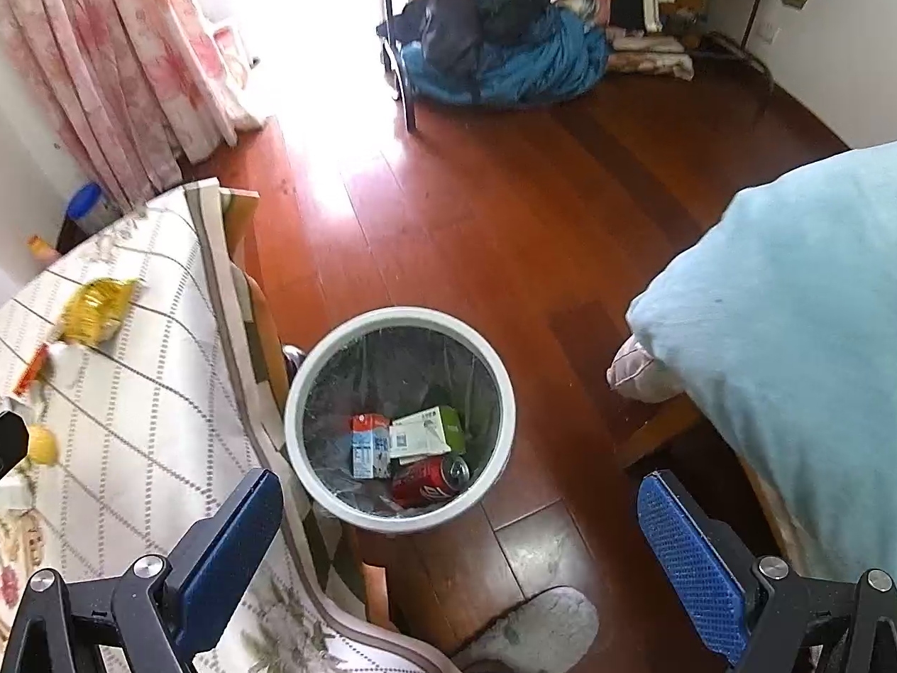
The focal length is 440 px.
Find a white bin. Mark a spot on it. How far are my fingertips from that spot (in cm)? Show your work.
Where the fingertips would meet: at (463, 469), depth ≈ 12.9 cm
White bin: at (497, 378), depth ≈ 46.0 cm
Forward = object depth - fingertip depth = 46.0 - 12.9 = 33.1 cm
Right of the fingertips ≈ 3.8 cm
Down from the fingertips ≈ -0.5 cm
Distance = √(forward² + right² + down²) = √(33.1² + 3.8² + (-0.5)²) = 33.3 cm
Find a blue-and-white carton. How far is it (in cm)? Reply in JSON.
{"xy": [368, 448], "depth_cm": 56.4}
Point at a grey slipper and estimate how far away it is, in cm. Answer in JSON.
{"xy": [534, 630], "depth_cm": 49.7}
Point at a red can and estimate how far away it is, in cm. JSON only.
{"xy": [428, 478], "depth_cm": 56.8}
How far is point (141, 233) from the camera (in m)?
0.371
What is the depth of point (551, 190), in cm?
94.8
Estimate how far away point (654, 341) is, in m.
0.318
